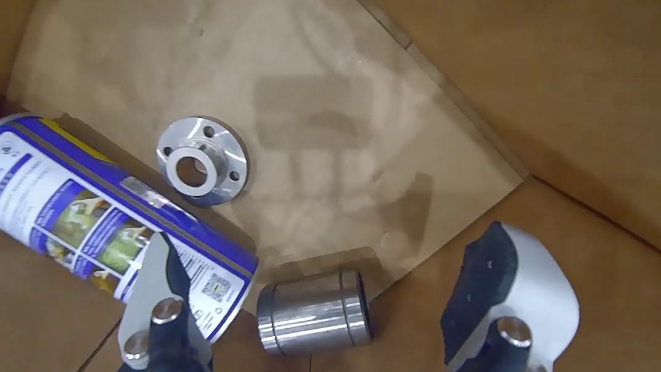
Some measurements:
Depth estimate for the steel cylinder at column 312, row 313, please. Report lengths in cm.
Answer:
18.3 cm
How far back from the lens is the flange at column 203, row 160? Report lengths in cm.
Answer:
16.7 cm
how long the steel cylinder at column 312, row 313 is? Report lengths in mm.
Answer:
72 mm
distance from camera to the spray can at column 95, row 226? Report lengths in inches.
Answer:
5.7 in
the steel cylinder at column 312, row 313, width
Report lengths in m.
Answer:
0.049 m
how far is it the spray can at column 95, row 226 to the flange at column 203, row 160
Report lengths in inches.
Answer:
2.5 in
